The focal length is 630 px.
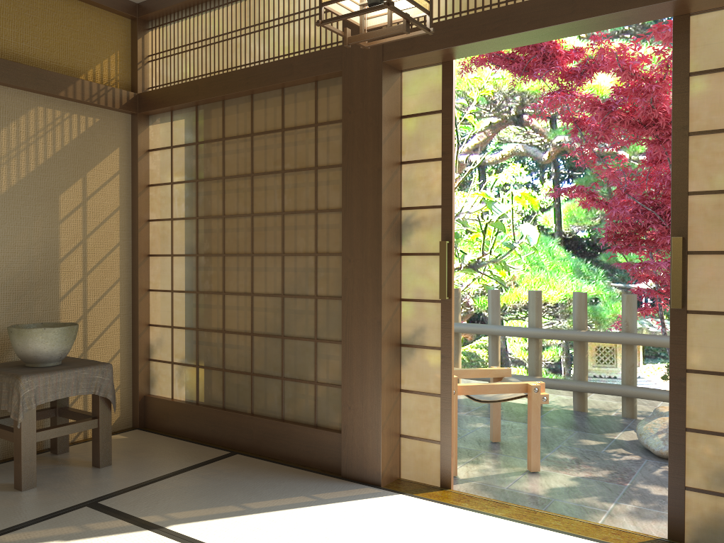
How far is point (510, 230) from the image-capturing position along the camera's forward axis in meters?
9.02

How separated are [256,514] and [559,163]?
723 centimetres

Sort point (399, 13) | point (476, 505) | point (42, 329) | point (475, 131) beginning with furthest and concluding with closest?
point (475, 131), point (42, 329), point (476, 505), point (399, 13)

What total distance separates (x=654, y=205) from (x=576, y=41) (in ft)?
13.6

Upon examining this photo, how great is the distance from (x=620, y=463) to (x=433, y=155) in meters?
2.35

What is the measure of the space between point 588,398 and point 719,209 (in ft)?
13.9

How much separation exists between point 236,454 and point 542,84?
7090 mm

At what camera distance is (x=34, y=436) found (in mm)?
3259

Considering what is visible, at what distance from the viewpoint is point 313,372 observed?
3.67m

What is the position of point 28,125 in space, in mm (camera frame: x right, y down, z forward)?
(-2054, -901, 3866)

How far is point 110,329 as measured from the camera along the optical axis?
4346 millimetres

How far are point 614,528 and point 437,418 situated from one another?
973 mm

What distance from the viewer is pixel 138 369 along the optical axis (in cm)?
445

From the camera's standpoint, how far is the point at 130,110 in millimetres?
4376

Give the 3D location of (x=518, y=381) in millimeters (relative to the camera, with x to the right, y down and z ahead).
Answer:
(1055, 741, 4254)

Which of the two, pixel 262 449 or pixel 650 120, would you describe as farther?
pixel 650 120

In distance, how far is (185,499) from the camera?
3112mm

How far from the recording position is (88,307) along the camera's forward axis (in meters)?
4.21

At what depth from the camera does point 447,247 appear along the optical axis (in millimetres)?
3281

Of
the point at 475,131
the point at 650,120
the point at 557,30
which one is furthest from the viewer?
the point at 475,131

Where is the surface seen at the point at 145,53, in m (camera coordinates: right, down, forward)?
(-1.54, -1.55, 4.47)

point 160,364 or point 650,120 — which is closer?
point 160,364

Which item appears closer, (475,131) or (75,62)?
(75,62)
